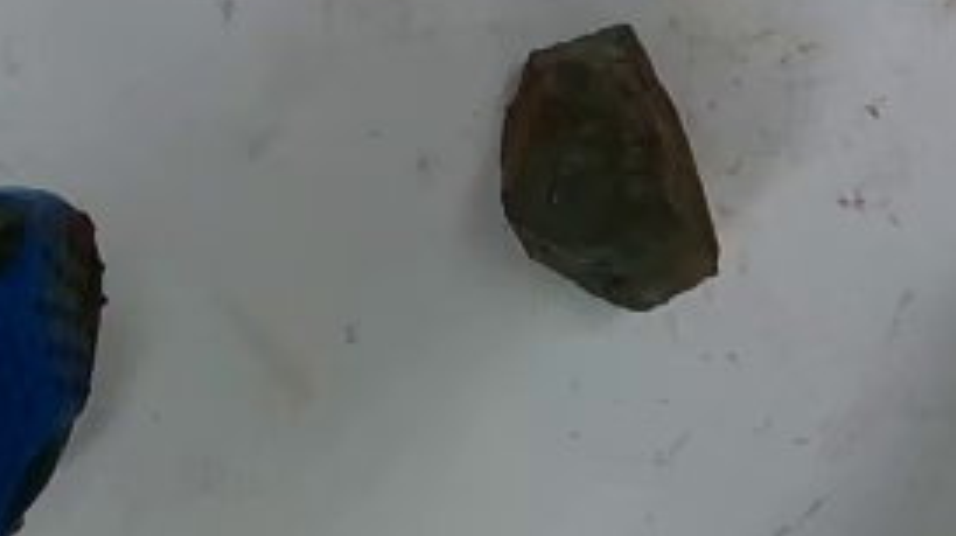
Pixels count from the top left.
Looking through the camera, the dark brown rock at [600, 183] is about 0.126 metres away.
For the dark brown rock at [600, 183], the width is 0.018 metres.
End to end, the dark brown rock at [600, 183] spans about 0.026 metres.
